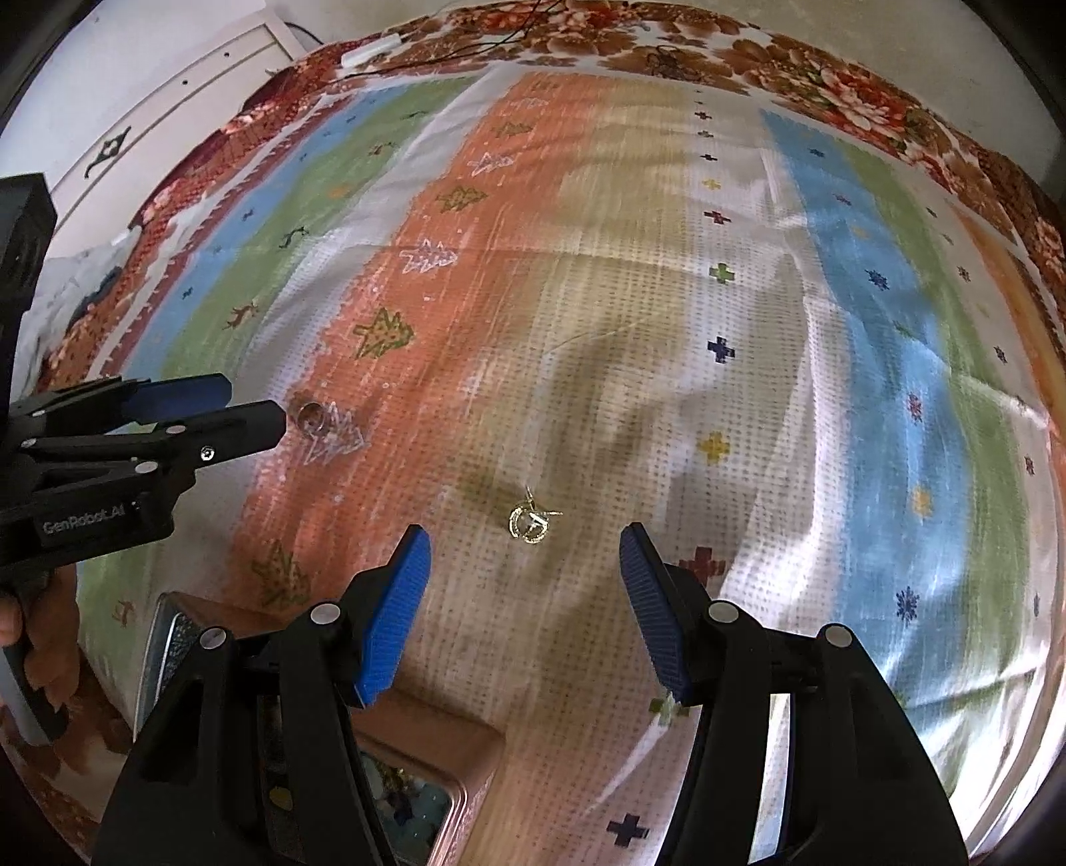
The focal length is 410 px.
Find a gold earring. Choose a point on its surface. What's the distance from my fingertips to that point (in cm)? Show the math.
Where the fingertips would meet: at (534, 549), depth ≈ 12.9 cm
Gold earring: at (530, 521), depth ≈ 17.6 cm
Forward = object depth - fingertip depth = 17.6 - 12.9 = 4.7 cm
Right of the fingertips ≈ -0.1 cm
Down from the fingertips ≈ 0.0 cm
Distance = √(forward² + right² + down²) = √(4.7² + (-0.1)² + 0.0²) = 4.7 cm
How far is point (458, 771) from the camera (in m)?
0.090
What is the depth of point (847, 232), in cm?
23.5
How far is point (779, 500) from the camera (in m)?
0.162
